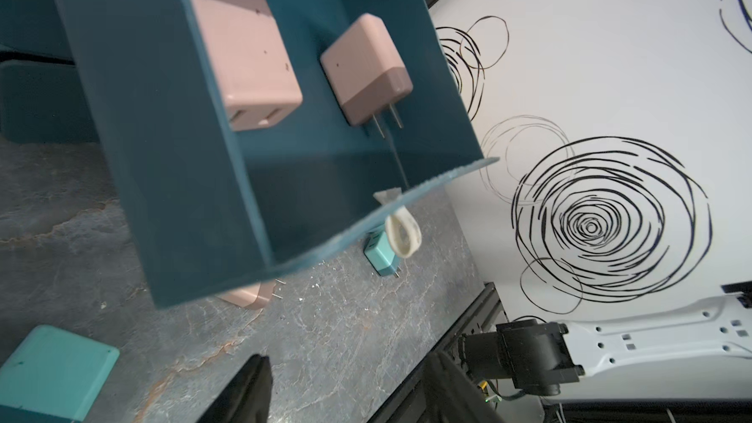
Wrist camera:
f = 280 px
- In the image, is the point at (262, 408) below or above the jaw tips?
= below
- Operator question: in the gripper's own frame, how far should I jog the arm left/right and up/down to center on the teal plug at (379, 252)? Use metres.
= 0.044 to the right, 0.138 down
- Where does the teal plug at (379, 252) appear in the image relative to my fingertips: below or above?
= above
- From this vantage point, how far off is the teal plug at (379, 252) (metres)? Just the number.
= 0.380
